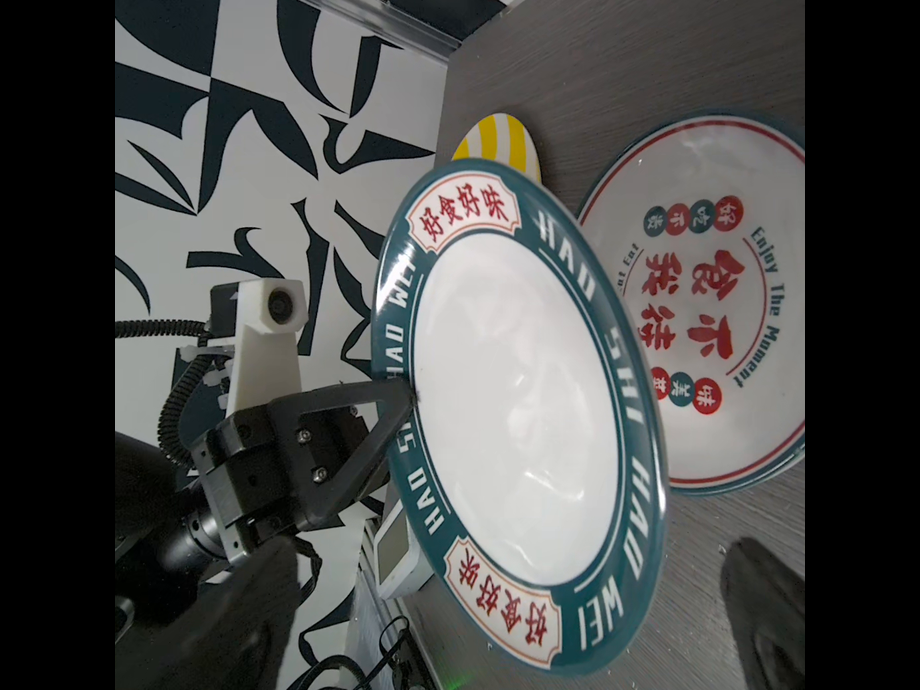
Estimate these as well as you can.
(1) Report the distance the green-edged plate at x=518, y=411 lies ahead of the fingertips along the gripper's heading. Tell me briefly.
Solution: Approx. 84 mm.
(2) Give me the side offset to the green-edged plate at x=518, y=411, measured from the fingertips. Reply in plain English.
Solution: 6 mm left to line up with the green-edged plate at x=518, y=411.
